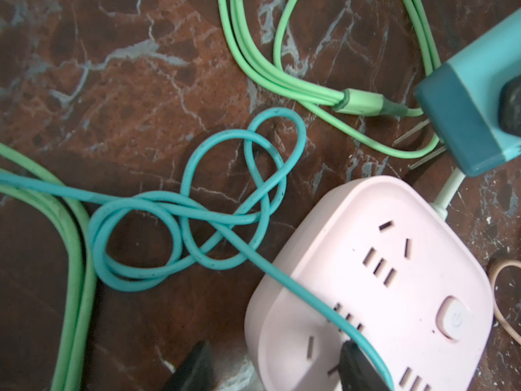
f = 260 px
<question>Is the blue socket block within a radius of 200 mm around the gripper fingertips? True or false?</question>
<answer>True.</answer>
